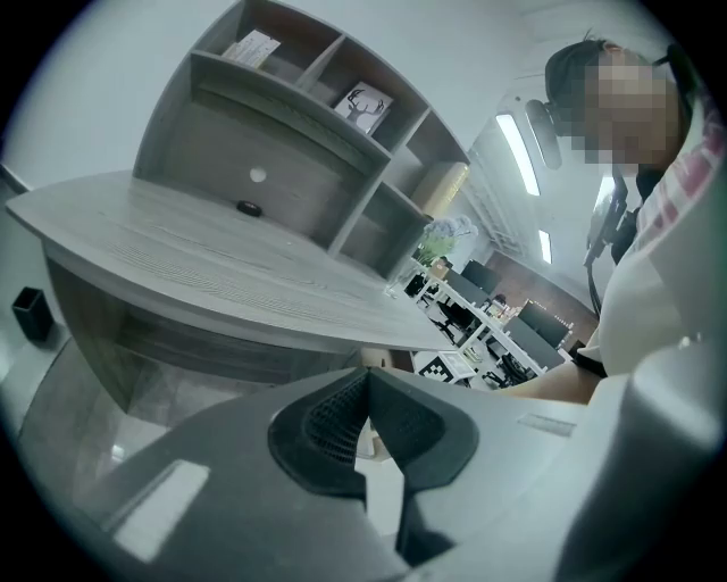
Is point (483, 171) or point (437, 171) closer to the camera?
point (437, 171)

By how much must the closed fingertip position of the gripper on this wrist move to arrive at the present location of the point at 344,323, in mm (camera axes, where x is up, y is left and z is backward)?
(-5, 40, -150)

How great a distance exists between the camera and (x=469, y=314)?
259.7cm

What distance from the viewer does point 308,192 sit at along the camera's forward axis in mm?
501

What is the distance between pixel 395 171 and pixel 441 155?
0.626 feet

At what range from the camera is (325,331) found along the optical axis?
0.22 metres

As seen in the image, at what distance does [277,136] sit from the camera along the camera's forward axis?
1.227ft

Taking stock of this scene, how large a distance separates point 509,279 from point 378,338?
5.29 meters

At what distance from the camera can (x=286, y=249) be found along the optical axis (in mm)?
372

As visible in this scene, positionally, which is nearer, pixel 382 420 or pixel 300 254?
pixel 382 420

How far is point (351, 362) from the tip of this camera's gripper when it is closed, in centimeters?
25.0

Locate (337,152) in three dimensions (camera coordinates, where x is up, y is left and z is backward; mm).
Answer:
(409, 85, -448)

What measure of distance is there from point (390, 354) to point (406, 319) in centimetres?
12.6

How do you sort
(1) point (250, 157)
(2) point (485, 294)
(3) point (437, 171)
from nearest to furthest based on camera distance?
(1) point (250, 157) → (3) point (437, 171) → (2) point (485, 294)

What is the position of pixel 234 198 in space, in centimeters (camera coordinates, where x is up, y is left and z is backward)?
(27.1, 40.5, -42.2)

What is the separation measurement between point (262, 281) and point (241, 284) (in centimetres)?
3.6

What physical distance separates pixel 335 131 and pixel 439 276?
277.1 cm

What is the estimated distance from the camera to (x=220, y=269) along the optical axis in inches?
7.38

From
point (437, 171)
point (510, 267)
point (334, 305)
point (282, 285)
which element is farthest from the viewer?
point (510, 267)

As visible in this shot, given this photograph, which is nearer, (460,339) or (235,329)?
(235,329)

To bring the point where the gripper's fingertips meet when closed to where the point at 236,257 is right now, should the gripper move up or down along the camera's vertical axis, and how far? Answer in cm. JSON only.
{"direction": "up", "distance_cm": 9.8}

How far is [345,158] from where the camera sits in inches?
18.33

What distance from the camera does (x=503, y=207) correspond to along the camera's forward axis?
2.85 meters

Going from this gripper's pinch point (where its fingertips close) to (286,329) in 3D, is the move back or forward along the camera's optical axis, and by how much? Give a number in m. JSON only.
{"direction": "forward", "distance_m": 0.073}

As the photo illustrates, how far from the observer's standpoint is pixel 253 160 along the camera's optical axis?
389 mm

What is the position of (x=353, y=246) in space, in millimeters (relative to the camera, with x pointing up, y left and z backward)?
(154, 46, -657)

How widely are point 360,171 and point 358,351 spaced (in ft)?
1.77
